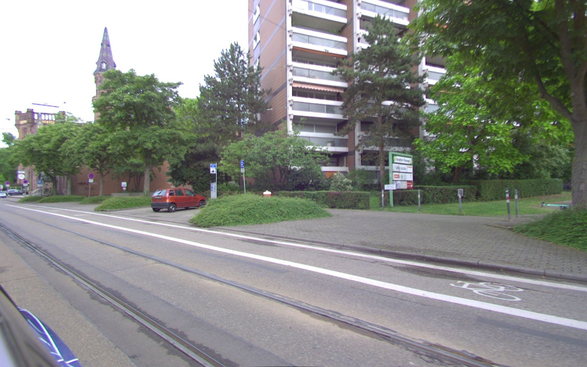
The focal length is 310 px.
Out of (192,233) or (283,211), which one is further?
(283,211)

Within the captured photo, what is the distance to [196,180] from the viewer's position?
1088 inches

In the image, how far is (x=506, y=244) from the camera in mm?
7161

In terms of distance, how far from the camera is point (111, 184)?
170 ft

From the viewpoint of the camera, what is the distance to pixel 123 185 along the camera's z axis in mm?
42757

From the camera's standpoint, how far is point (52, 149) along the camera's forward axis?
37.4 m

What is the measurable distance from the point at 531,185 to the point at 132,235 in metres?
23.7

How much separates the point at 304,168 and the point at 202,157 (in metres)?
11.5

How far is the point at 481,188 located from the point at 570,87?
12203mm

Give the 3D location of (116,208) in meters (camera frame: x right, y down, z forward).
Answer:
(-11.95, 1.73, 21.15)

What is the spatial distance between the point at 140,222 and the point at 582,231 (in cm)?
1534

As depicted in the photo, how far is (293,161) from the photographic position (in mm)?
19426

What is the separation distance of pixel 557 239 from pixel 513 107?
5599 millimetres

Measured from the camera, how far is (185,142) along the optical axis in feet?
87.0

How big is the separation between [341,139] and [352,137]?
1065 millimetres

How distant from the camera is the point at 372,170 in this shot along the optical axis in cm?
2542

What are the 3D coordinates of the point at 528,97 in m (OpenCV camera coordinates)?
(8.35, -2.89, 10.65)

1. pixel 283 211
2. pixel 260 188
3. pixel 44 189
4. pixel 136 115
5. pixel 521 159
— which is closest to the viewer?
pixel 283 211

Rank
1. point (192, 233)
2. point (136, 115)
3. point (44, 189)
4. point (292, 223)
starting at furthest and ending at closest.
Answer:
point (44, 189) → point (136, 115) → point (292, 223) → point (192, 233)

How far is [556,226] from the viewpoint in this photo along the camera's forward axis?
25.1ft

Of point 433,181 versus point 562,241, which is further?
point 433,181

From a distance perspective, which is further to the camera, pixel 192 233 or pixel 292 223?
pixel 292 223

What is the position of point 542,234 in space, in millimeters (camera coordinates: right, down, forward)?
(6467, 1276, 7777)
